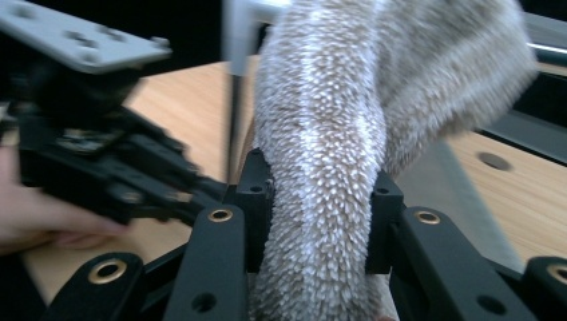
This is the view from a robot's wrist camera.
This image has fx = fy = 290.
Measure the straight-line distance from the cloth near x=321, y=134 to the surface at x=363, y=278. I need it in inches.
1.6 in
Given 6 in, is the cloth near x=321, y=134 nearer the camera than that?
yes
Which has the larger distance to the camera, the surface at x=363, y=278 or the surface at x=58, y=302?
the surface at x=363, y=278
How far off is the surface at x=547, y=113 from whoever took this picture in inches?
57.3 in
